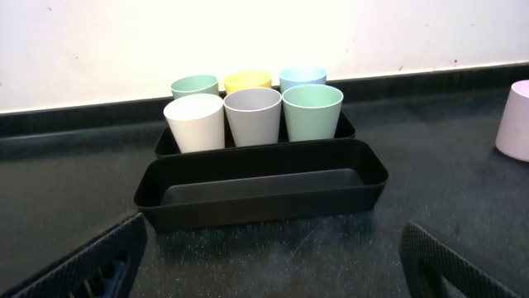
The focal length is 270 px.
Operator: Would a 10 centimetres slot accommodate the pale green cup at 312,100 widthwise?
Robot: yes
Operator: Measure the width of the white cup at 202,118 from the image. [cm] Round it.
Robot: Somewhere near 7 centimetres.
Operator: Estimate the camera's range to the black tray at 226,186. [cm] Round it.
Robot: The depth is 34 centimetres.
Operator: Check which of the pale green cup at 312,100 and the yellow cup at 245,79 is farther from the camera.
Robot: The yellow cup is more distant.
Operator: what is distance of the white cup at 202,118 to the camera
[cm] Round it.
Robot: I'd say 32 centimetres.
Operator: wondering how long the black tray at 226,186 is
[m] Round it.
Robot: Somewhere around 0.27 metres.
